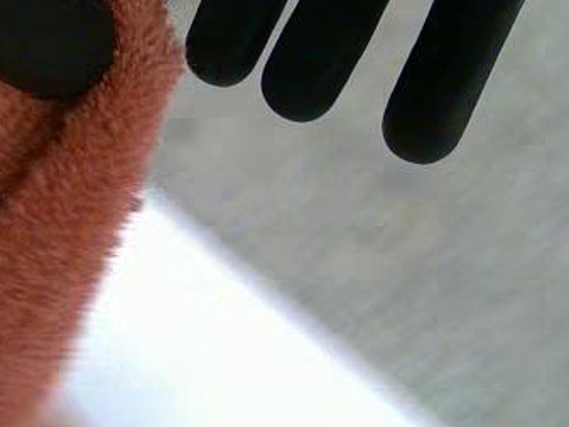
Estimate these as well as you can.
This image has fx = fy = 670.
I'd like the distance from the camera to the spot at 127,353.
46.2 centimeters
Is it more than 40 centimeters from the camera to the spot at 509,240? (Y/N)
Y
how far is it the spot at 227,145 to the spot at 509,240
26.2 centimeters
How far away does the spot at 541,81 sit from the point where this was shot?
55.0 centimeters
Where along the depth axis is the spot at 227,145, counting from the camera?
62.7 centimeters
